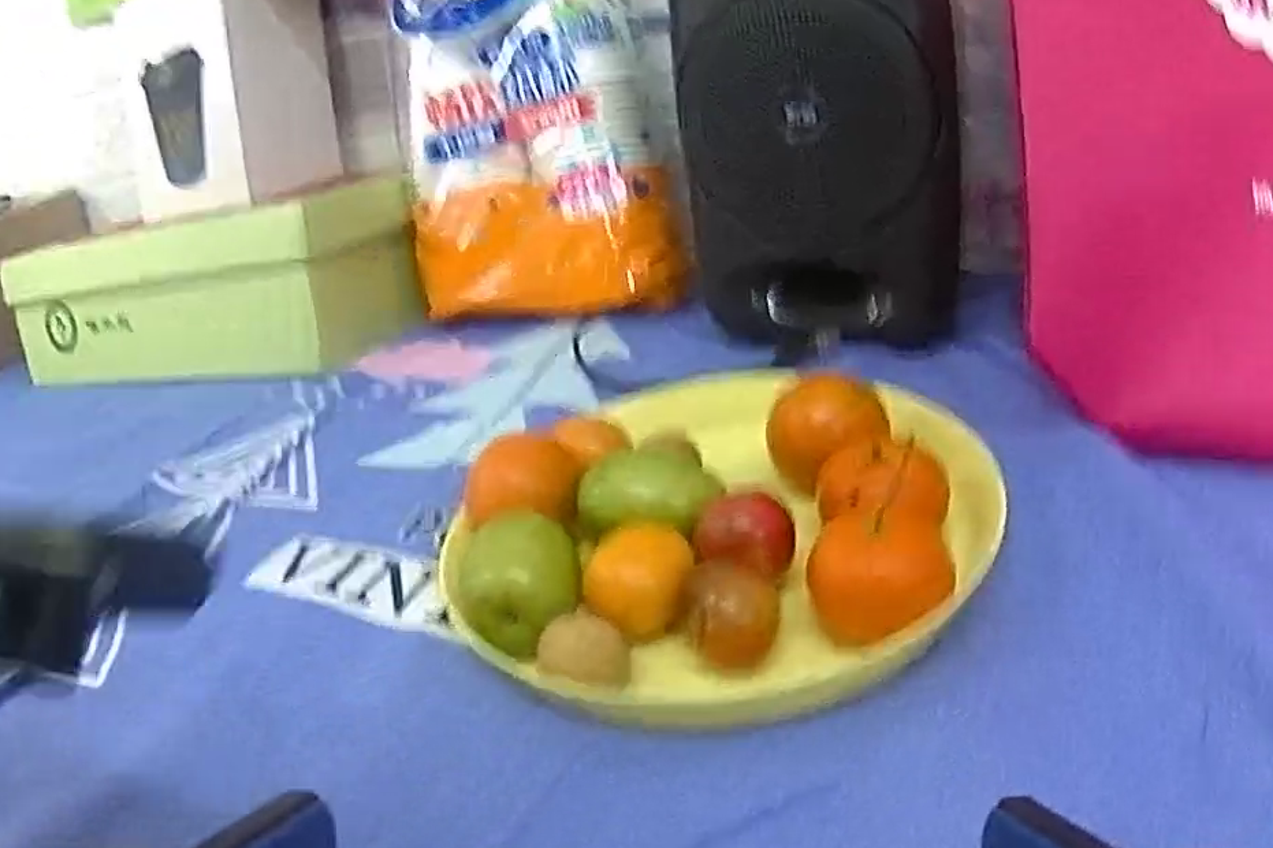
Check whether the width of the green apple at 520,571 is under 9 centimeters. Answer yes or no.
Yes

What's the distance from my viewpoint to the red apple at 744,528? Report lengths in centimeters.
32.1

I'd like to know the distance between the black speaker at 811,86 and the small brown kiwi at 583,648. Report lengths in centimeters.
28.8

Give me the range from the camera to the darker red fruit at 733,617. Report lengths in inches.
11.5

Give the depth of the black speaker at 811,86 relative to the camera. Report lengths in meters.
0.424

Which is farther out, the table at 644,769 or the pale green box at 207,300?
pale green box

